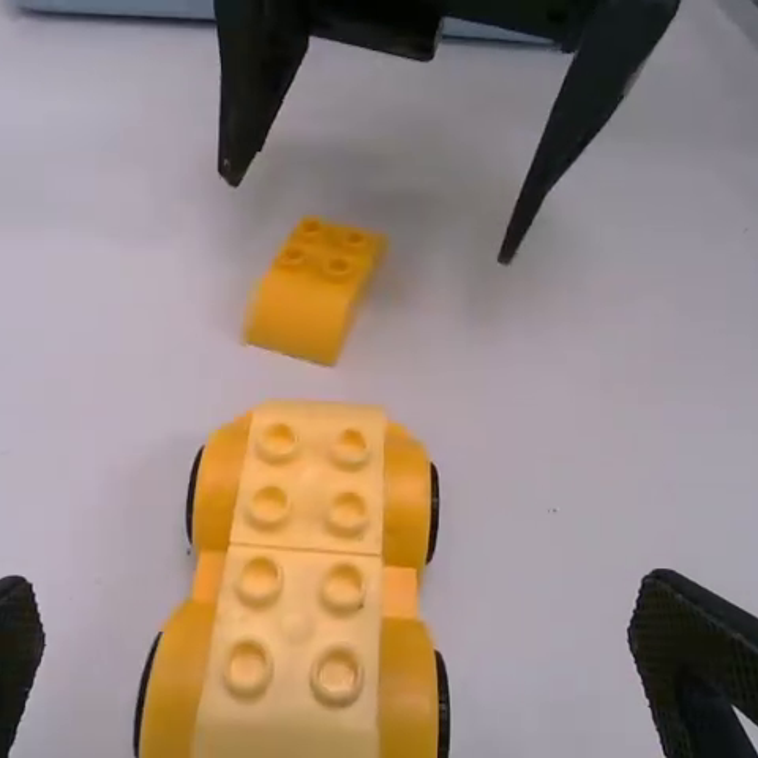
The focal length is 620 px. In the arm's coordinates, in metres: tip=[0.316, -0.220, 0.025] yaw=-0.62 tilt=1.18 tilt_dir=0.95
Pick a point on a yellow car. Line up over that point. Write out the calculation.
Yellow car: pixel (303, 545)
Spot straight below the gripper: (340, 658)
Error right in the image ≈ -0.008 m
Error up in the image ≈ 0.023 m
Image right, in the arm's axes = (cos(yaw), sin(yaw)) = (cos(-0.62), sin(-0.62)) = (0.814, -0.581)
Image up, in the arm's axes = (-sin(yaw), cos(yaw)) = (0.581, 0.814)
Move = error right × image right + error up × image up = -0.008 × (0.814, -0.581) + 0.023 × (0.581, 0.814) = (0.007, 0.023) m
Goal = tip + move = (0.316, -0.220) + (0.007, 0.023) = (0.323, -0.197) m
Length of the move = √(0.007² + 0.023²) = 0.024 m
Lined up to begin with (within 0.02 m)? 0.024 ≥ 0.02, so no
